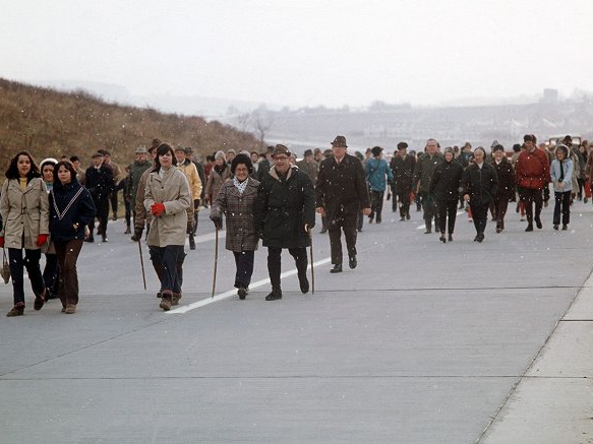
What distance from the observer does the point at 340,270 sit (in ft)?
55.9

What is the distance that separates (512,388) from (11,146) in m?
50.0

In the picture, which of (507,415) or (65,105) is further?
(65,105)

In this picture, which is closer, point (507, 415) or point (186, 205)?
point (507, 415)

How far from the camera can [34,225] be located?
1381 cm

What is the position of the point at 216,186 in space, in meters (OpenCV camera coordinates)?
(-1.70, -0.75, 25.42)

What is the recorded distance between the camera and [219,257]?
67.3 ft

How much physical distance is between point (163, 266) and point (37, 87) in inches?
2478

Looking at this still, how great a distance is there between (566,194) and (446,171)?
3367 mm

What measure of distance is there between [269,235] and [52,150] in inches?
1867

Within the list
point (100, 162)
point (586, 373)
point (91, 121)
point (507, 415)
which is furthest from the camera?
point (91, 121)

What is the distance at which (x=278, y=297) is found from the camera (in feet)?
46.0

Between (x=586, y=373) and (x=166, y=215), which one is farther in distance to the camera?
(x=166, y=215)

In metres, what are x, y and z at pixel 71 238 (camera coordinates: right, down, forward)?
(-2.52, 0.18, 13.50)

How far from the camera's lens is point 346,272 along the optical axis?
16994 mm

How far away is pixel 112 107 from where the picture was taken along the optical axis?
78.4 metres

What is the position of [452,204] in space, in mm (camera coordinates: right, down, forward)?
(2898, -322, 22347)

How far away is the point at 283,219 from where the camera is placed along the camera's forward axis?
47.4ft

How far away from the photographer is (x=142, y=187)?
46.4ft

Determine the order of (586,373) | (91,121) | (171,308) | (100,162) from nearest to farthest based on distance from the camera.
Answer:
(586,373) < (171,308) < (100,162) < (91,121)

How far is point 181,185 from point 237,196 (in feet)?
3.55

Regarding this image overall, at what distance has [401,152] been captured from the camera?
3157 centimetres

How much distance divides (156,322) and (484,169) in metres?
12.0
